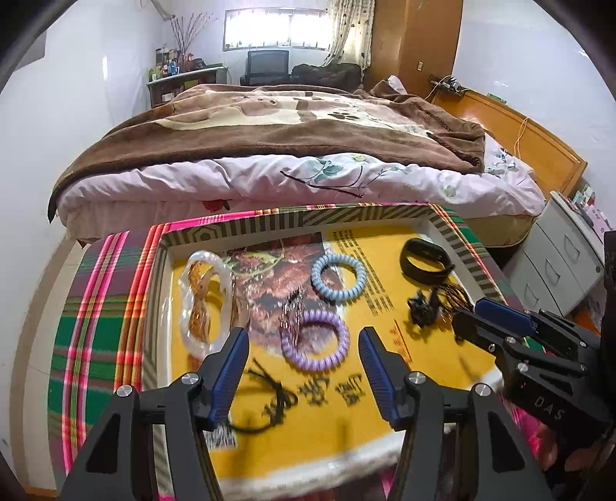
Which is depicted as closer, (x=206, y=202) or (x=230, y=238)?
(x=230, y=238)

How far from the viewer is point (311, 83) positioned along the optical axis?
1667 mm

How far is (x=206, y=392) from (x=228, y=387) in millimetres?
13

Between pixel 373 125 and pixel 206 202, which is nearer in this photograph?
pixel 206 202

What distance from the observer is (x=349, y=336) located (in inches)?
7.14

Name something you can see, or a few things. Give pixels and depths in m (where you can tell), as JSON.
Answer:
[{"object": "black cord necklace", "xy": [280, 399]}, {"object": "purple coil tie", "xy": [315, 341]}, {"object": "yellow-lined tray", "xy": [270, 226], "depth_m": 0.240}, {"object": "beaded clip", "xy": [292, 314], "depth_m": 0.195}, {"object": "blue coil tie", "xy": [338, 278]}, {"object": "bed", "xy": [293, 154], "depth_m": 0.533}]

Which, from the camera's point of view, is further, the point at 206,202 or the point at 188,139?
the point at 188,139

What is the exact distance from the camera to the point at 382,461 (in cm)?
12.3

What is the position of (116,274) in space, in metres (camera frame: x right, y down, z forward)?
(-0.218, 0.005, 0.208)

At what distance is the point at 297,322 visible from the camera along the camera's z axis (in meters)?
0.187

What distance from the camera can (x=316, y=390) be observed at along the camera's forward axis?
15.7cm

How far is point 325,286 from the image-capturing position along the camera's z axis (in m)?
0.208

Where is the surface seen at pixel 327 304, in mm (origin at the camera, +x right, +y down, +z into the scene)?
(19, 30, 206)

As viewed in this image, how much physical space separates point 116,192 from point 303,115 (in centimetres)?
70.6

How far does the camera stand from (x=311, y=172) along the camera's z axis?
19.42 inches

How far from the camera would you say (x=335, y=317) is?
0.189 meters

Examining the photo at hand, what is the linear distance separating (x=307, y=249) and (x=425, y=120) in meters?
1.399

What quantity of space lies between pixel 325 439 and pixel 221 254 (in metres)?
0.197
